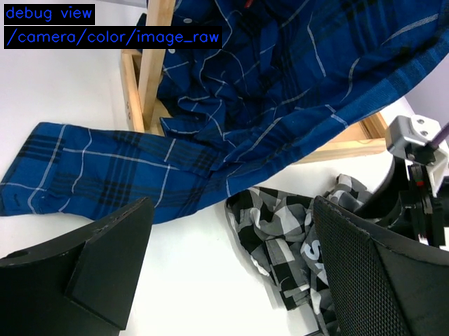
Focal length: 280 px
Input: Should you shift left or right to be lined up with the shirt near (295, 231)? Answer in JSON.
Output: {"value": "right"}
